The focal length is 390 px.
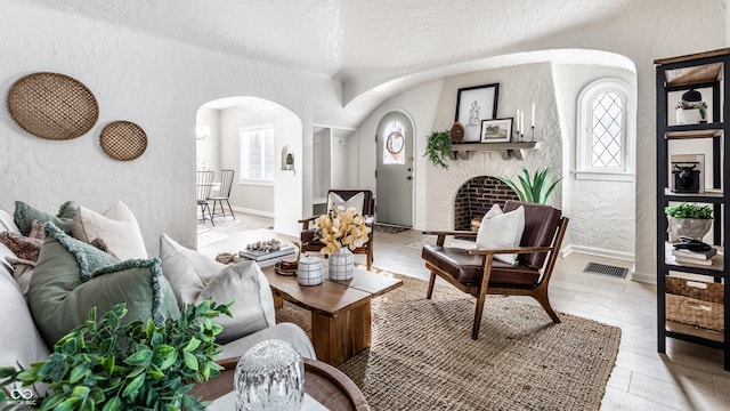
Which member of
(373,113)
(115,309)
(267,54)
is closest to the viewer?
(115,309)

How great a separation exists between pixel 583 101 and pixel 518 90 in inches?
31.5

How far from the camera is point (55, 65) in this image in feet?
10.9

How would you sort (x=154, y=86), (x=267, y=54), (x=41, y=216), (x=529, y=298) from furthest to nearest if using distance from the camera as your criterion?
(x=267, y=54) → (x=154, y=86) → (x=529, y=298) → (x=41, y=216)

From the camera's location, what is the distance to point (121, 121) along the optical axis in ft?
12.2

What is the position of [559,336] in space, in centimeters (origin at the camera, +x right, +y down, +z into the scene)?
(129, 87, 258)

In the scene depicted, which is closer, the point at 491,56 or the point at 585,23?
the point at 585,23

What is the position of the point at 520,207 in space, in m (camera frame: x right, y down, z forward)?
(1.18, 0.01, 2.95)

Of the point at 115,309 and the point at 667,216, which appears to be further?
the point at 667,216

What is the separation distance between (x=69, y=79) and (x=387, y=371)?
11.7 feet

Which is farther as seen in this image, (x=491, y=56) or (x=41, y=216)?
(x=491, y=56)

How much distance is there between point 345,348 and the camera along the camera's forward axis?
7.40ft

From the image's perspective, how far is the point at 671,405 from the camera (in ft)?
6.07

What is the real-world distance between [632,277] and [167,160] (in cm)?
487

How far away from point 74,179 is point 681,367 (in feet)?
15.5

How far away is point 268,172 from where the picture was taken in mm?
8500

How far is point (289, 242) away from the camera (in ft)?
18.6

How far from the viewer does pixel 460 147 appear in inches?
214

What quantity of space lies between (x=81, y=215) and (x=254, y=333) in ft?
3.56

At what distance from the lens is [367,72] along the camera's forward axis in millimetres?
5605

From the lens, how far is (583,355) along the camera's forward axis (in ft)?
7.62

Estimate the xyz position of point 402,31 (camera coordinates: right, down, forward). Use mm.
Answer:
(431, -2022, 4520)

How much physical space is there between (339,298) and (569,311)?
198cm
